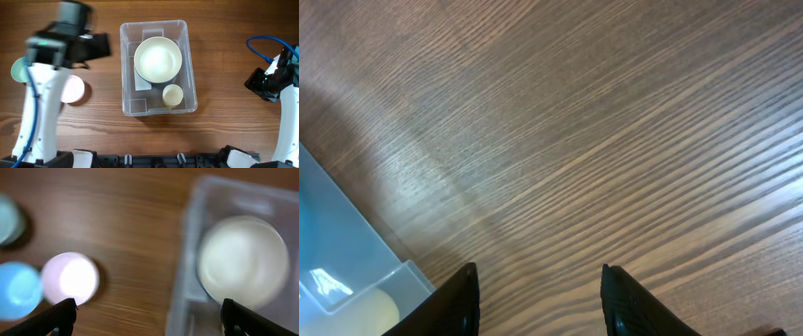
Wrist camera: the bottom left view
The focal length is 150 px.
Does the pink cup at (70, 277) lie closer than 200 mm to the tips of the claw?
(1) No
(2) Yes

1

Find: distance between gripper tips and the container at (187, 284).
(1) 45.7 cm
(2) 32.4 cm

2

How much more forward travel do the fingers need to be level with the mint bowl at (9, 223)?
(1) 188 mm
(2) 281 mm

2

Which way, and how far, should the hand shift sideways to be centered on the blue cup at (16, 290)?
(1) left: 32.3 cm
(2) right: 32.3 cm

1

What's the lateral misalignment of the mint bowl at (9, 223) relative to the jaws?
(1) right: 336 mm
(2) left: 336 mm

2

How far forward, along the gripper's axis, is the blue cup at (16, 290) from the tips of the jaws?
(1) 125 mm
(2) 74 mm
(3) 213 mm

3

